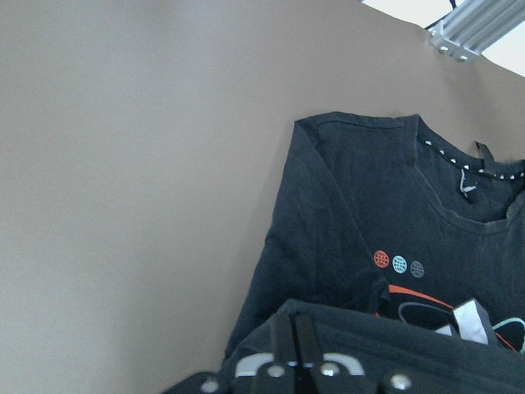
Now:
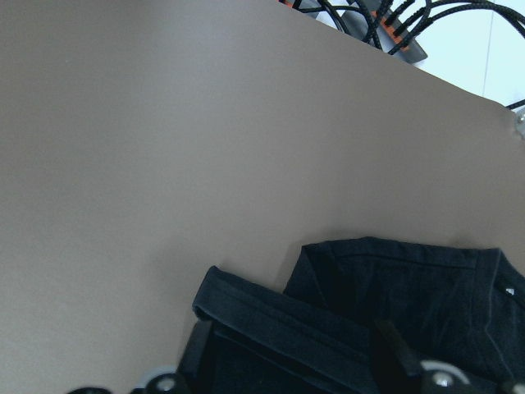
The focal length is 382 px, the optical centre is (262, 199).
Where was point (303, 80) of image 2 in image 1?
out of view
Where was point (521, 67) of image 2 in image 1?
out of view
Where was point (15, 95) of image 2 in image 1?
out of view
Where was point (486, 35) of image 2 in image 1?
out of view
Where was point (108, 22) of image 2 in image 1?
out of view
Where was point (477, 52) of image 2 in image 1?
out of view
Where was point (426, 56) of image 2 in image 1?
out of view
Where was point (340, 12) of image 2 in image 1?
out of view
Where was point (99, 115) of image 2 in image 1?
out of view
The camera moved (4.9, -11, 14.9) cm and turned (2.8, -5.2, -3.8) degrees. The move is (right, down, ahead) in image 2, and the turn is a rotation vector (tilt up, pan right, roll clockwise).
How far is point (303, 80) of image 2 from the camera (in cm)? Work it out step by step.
Match in image 1: out of view, so can't triangulate
Depth by eye ~ 32.1 cm
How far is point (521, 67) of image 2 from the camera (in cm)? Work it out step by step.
Match in image 1: out of view, so can't triangulate
Depth by eye ~ 49.9 cm
